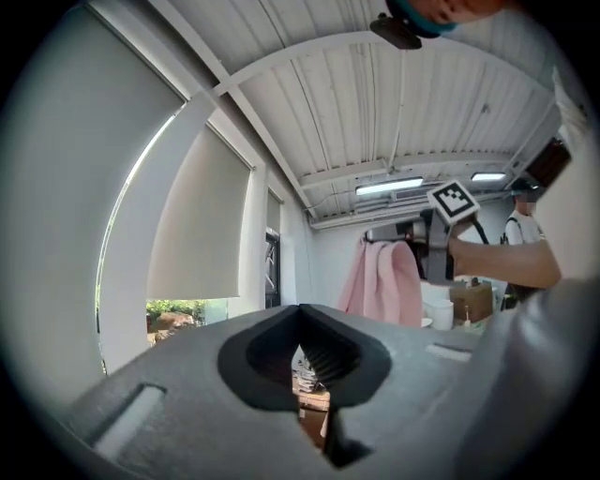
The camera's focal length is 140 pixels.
The camera sees the point at column 220, row 259 at a depth of 103 cm.
The point at column 220, row 225 sits 107 cm from the camera.
In the comparison between the point at column 425, row 197 and the point at column 398, row 236, the closer to the camera is the point at column 398, row 236.
The distance between the lens and the point at column 301, row 222 is 265 cm.
